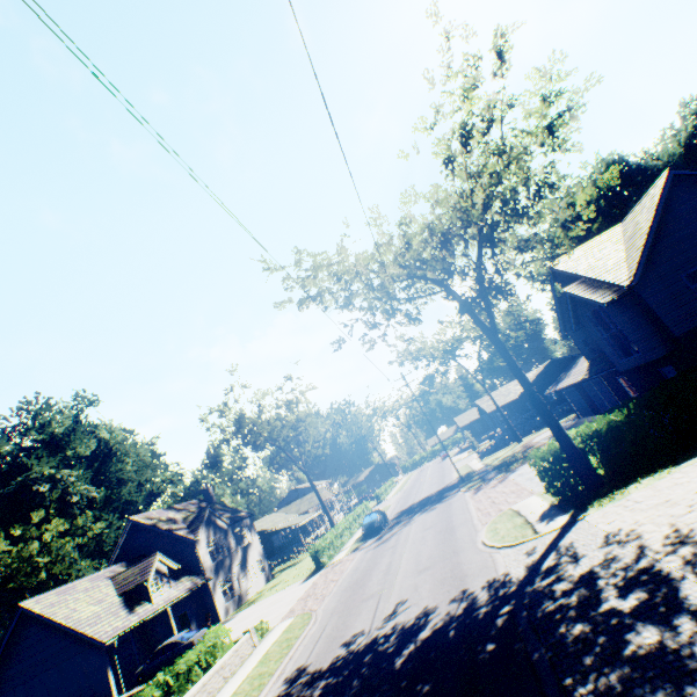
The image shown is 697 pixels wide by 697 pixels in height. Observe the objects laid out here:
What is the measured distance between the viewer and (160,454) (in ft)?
235

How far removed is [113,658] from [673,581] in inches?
1242

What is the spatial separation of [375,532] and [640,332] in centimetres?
2467

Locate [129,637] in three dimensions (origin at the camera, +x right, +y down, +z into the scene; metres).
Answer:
(-15.24, 20.16, 25.55)

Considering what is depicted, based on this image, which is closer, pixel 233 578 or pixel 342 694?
pixel 342 694

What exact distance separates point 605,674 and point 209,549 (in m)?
34.5

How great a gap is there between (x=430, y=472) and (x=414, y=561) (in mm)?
50362

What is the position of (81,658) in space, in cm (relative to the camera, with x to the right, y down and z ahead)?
(-1597, 1861, 2198)

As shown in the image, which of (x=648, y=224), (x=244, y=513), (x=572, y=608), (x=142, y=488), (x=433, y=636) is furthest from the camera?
(x=142, y=488)

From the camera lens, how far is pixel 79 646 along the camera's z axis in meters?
22.2

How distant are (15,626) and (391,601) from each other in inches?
1010

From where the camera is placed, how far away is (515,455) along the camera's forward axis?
112 feet

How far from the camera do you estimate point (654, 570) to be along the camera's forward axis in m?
8.16

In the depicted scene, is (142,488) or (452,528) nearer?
(452,528)

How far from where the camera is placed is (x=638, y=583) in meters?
7.95

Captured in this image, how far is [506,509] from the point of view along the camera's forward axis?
18.4 meters

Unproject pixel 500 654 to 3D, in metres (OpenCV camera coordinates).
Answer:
(3.37, 6.80, 8.07)

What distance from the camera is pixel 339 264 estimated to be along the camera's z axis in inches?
995

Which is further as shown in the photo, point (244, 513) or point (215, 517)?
point (244, 513)

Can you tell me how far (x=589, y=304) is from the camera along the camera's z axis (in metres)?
22.2

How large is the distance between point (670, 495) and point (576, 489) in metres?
5.05

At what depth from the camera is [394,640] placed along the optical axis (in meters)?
11.3

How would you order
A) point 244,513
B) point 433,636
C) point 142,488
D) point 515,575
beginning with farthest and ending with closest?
point 142,488
point 244,513
point 515,575
point 433,636
